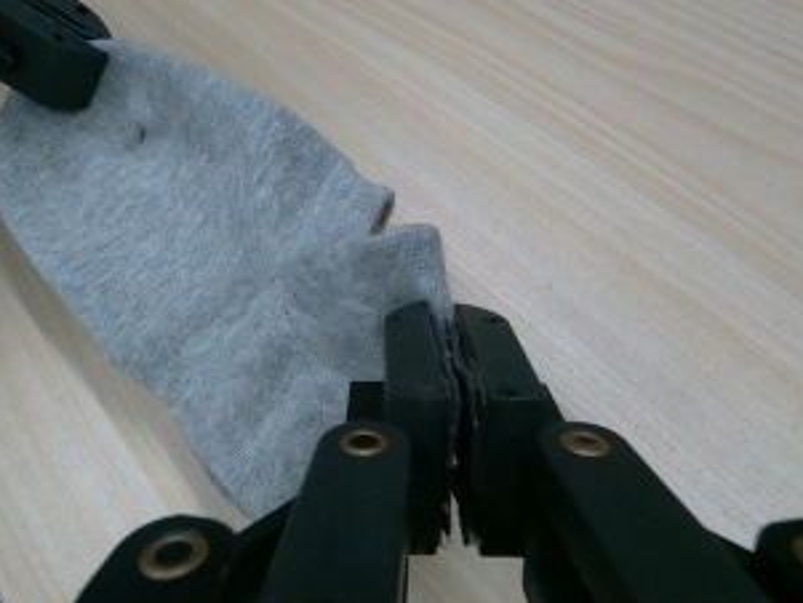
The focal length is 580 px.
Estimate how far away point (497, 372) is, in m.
0.08
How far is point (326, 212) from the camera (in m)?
0.14
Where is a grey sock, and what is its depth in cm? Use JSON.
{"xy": [193, 214], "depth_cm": 15.9}
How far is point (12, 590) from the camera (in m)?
0.14
